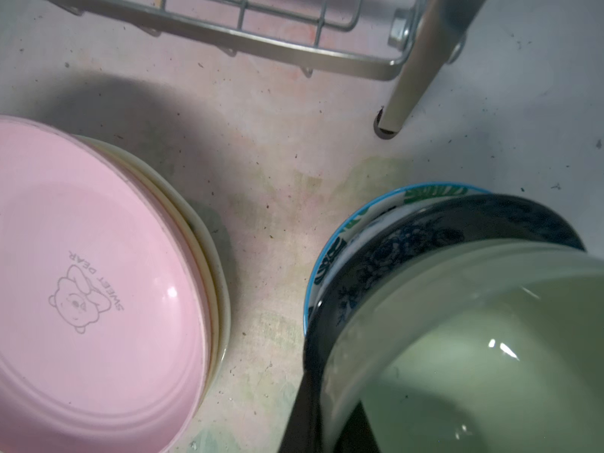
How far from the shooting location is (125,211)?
0.514 ft

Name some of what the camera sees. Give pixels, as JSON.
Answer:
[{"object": "green-leaf patterned bowl", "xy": [437, 191]}, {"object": "dark blue-white patterned bowl", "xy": [406, 244]}, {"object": "pale-green round bowl", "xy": [504, 352]}]

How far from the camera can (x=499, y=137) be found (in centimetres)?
15.1

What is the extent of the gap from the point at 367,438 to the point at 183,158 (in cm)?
17.7

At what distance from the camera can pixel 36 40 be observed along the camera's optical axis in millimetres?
185

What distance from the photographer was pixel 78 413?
0.187m

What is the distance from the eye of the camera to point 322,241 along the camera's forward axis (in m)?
0.172

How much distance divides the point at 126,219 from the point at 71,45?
11.6 cm

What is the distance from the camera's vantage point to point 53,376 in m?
0.189

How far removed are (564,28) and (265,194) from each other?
0.201m

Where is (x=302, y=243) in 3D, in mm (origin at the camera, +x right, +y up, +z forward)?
(2, -12, 174)

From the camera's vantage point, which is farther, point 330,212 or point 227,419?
point 227,419

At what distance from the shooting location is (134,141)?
0.183m

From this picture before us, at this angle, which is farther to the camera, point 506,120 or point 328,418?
point 506,120

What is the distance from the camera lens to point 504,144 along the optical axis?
0.151 meters

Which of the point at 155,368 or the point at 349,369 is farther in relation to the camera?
the point at 155,368

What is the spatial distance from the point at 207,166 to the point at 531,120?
0.681ft

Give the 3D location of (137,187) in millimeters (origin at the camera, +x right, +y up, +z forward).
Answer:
(-77, 17, 129)
